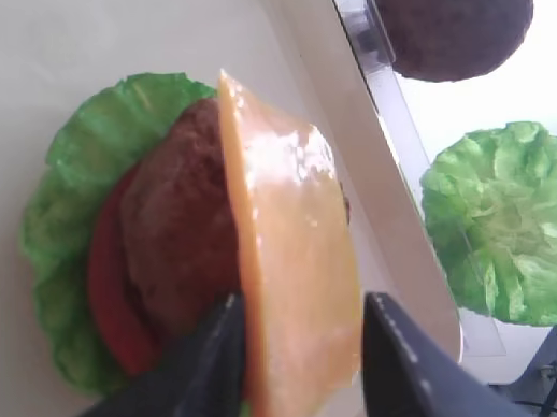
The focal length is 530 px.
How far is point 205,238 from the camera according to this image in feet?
0.48

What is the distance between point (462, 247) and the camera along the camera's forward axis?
11.17 inches

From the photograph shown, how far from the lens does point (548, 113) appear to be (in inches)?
17.86

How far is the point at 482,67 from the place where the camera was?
0.835 feet

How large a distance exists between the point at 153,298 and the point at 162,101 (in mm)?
67

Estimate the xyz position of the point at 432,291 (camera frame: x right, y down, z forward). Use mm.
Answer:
(78, 42, 265)

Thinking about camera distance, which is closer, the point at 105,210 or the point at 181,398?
the point at 181,398

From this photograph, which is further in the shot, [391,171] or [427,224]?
[427,224]

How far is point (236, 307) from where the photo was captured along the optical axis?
0.357ft

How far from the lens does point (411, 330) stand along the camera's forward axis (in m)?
0.10

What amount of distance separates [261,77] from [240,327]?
0.494ft

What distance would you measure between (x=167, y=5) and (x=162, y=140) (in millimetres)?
84

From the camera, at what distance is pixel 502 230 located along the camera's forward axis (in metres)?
0.28

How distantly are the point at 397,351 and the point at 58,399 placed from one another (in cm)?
12.0

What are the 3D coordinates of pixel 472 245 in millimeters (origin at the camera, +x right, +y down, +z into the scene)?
(108, 21, 289)

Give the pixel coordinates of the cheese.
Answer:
(284, 238)

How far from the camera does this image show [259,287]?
108 mm
